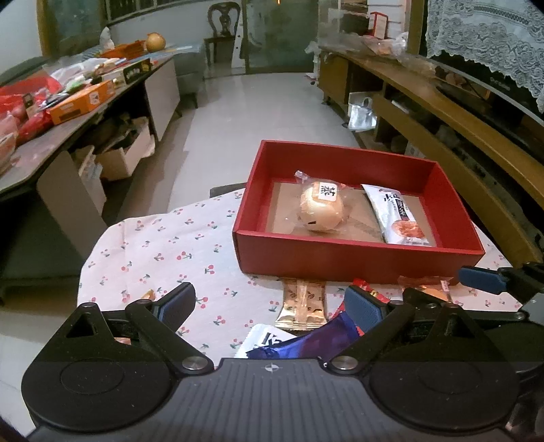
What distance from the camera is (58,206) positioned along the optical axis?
1.038 feet

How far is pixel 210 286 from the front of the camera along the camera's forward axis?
278 millimetres

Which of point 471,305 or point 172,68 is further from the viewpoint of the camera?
point 172,68

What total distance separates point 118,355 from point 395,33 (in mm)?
1562

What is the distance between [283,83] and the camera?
1882 mm

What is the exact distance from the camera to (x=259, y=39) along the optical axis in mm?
2032

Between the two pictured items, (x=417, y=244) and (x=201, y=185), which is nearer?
(x=417, y=244)

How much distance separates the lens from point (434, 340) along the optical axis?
61 mm

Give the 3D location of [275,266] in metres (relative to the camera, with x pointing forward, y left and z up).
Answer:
(0.269, -0.004, -0.039)

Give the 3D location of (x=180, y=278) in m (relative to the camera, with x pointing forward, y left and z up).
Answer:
(0.285, 0.108, -0.058)

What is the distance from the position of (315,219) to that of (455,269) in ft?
0.610

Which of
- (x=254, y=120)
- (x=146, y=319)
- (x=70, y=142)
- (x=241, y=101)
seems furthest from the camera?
(x=241, y=101)

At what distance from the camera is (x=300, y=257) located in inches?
9.97

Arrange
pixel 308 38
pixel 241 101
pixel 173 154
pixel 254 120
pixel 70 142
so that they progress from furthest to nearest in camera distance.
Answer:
pixel 308 38, pixel 241 101, pixel 254 120, pixel 173 154, pixel 70 142

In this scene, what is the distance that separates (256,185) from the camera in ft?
1.053

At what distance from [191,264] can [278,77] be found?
2.279 m

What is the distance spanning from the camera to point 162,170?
965 mm

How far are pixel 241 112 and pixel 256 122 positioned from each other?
0.196 m

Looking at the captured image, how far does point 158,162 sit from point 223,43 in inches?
103.10

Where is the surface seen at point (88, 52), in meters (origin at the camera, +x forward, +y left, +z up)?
(1.138, 1.332, 1.290)

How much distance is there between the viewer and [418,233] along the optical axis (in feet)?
0.956

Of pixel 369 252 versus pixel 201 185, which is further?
pixel 201 185

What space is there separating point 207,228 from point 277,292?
13.3 cm
